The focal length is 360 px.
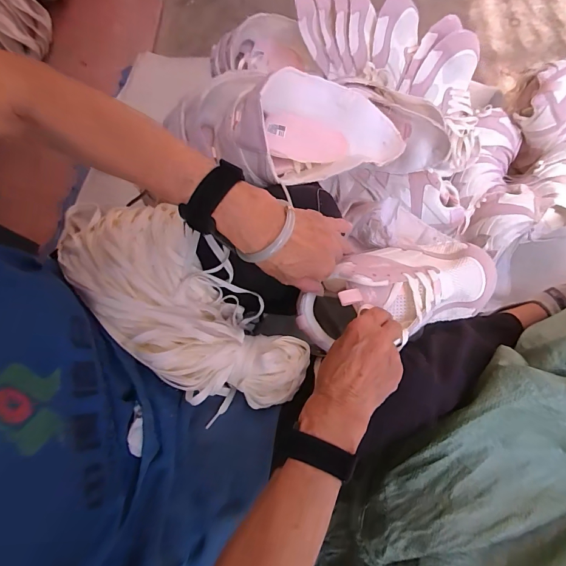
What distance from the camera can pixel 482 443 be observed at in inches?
17.96

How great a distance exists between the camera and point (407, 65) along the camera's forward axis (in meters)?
0.613

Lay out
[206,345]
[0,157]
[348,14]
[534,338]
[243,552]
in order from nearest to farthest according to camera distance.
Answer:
[243,552] < [206,345] < [534,338] < [348,14] < [0,157]

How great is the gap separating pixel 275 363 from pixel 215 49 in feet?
2.541

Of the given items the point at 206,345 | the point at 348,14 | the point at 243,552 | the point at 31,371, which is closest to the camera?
the point at 243,552

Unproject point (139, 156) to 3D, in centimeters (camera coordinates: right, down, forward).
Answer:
(-11.3, -10.0, 29.3)

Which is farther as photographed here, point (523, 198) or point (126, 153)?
point (523, 198)

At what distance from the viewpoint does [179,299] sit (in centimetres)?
39.0

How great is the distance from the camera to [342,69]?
0.627 metres

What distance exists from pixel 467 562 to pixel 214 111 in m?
0.676

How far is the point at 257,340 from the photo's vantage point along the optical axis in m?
0.391

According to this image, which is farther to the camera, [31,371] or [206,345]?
[206,345]

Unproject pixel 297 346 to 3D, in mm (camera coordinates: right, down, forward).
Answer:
(18, 71, 400)

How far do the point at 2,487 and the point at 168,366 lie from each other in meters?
0.148

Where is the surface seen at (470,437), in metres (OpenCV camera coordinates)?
(0.246, 0.203, 0.451)

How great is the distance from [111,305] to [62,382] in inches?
3.68

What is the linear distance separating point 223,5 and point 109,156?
125.5 cm

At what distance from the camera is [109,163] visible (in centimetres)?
29.1

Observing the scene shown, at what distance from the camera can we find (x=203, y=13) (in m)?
1.237

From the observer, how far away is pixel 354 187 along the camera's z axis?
0.658 metres

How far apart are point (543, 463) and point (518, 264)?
0.487 metres

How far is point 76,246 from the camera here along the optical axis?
0.414 m

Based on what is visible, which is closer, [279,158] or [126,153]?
[126,153]
